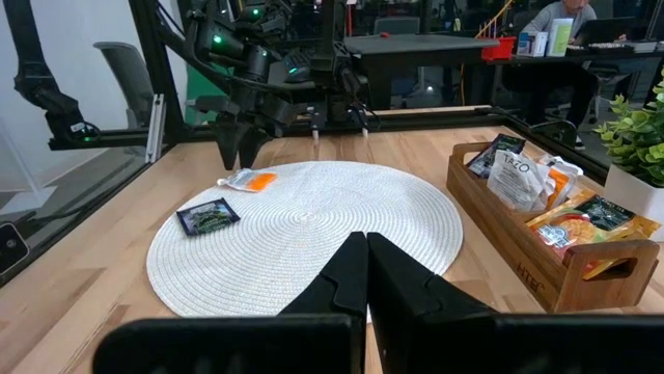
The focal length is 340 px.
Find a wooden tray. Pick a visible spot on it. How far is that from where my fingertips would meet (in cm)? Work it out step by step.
Where the fingertips would meet: at (368, 245), depth: about 10.9 cm
Wooden tray: at (552, 276), depth: about 27.4 cm
Forward = object depth - fingertip depth = 27.4 - 10.9 = 16.5 cm
Right of the fingertips: about 16.8 cm
Down from the fingertips: about 5.4 cm
Straight-line distance = sqrt(forward^2 + right^2 + down^2) = sqrt(16.5^2 + 16.8^2 + 5.4^2) = 24.2 cm
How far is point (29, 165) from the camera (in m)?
2.462
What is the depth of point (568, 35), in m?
1.857
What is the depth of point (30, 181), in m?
2.475
